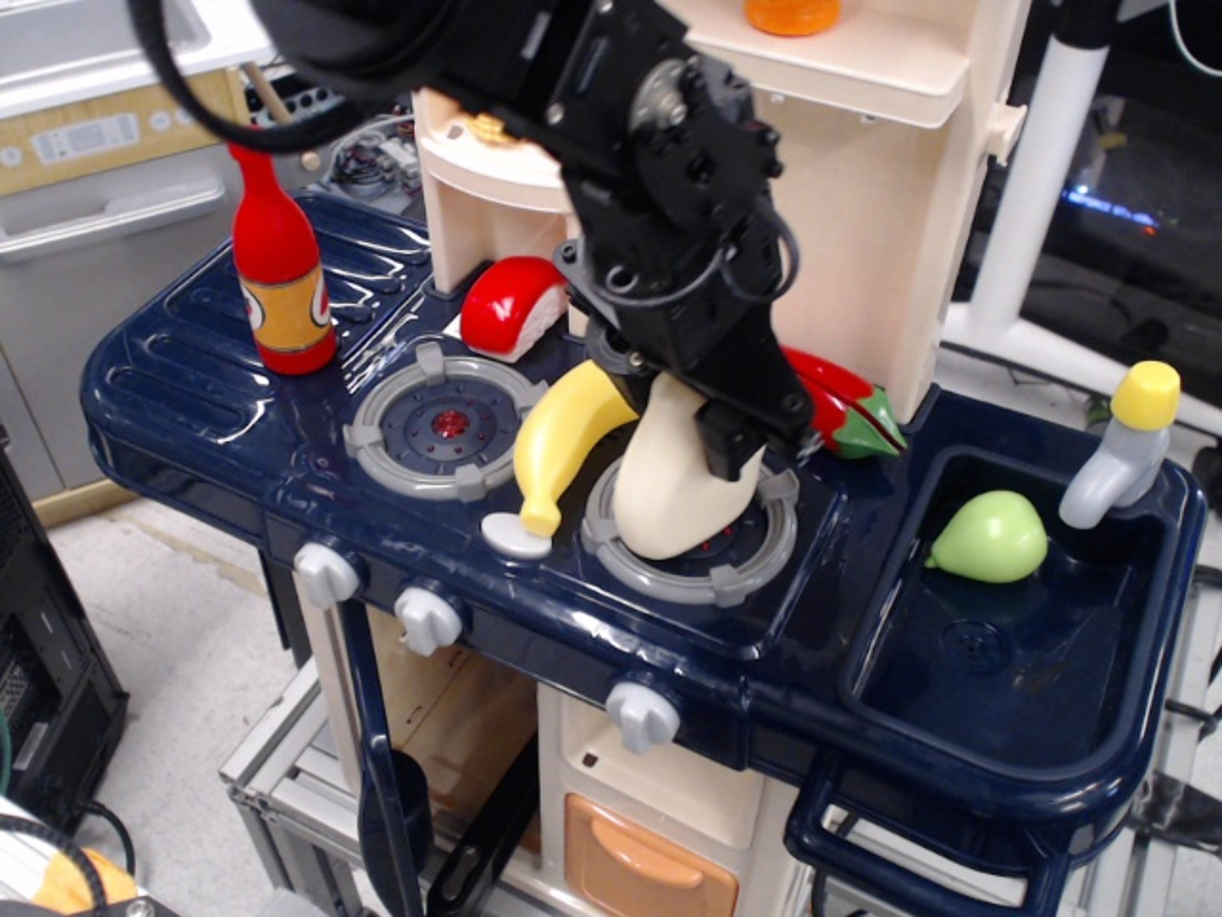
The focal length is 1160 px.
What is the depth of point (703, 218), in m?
0.281
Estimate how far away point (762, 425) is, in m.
0.350
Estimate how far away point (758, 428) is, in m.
0.355
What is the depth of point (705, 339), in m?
0.337
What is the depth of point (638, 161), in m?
0.248
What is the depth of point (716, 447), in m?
0.368
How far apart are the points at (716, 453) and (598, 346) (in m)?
0.052
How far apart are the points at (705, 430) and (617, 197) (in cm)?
10.5
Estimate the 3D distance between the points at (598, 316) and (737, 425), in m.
0.061
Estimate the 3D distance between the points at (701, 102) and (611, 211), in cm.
4.0
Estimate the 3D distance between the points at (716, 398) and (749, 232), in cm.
5.8
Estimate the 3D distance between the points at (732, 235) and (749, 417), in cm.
6.0
